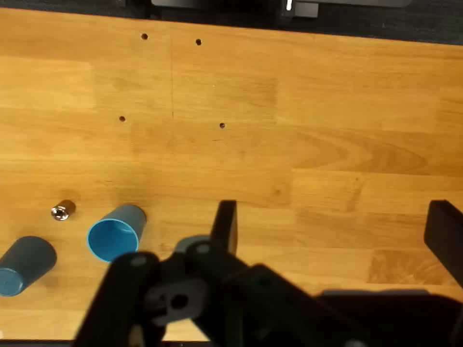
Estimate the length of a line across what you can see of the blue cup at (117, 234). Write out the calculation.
Physical span ~ 9.8 cm
Edges: (92, 252), (145, 216)
Span in pixels = sqrt((145 - 92)**2 + (252 - 216)**2) = 64 px
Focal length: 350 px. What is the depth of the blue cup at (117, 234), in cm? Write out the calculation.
Depth = focal length * physical span / span in pixels = 350 * 9.8 / 64 = 53.6 cm
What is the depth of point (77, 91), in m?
0.558
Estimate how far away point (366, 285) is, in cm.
69.1
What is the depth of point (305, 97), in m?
0.572
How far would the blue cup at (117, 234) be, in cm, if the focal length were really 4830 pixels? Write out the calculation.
Depth = focal length * physical span / span in pixels = 4830 * 9.8 / 64 = 739.6 cm
